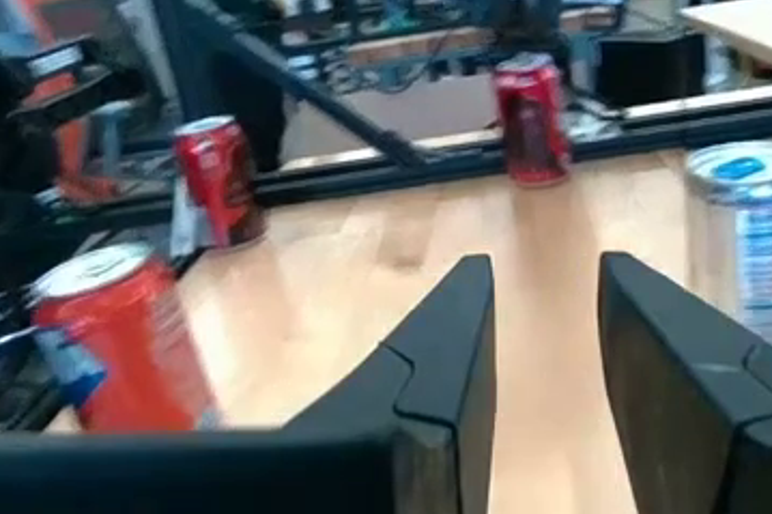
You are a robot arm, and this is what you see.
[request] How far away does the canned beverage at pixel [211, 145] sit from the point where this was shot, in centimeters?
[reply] 65.7 centimeters
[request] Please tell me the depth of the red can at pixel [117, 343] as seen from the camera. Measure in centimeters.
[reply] 33.0 centimeters
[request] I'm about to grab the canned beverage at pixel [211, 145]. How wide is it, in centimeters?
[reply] 5.9 centimeters
